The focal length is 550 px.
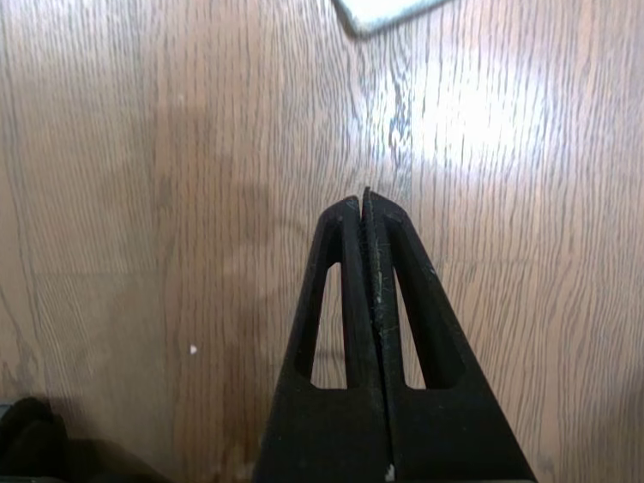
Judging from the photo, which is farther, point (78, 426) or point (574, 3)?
point (78, 426)

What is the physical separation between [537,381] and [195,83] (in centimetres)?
45.4

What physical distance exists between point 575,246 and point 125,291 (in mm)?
451

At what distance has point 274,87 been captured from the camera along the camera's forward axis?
0.515 meters

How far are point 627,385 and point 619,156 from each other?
238mm

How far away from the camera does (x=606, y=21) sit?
510 millimetres

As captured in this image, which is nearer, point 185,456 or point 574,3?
point 574,3

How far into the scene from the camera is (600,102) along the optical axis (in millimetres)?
522

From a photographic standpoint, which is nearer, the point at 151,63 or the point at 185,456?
the point at 151,63

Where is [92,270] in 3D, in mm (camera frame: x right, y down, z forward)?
(-231, 28, 548)

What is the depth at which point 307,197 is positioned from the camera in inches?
21.04

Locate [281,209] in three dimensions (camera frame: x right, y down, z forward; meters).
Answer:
(-0.041, -0.032, 0.536)

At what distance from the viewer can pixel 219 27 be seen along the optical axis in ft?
1.656

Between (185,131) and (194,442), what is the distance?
322mm

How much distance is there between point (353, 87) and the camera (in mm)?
515

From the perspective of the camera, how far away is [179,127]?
0.521m

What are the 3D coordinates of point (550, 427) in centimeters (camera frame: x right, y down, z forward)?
(23.9, 19.5, 58.4)

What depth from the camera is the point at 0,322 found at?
1.833 ft

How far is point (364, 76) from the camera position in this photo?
0.514m

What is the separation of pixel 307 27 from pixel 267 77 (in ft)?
0.190

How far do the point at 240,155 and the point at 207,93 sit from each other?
65 mm
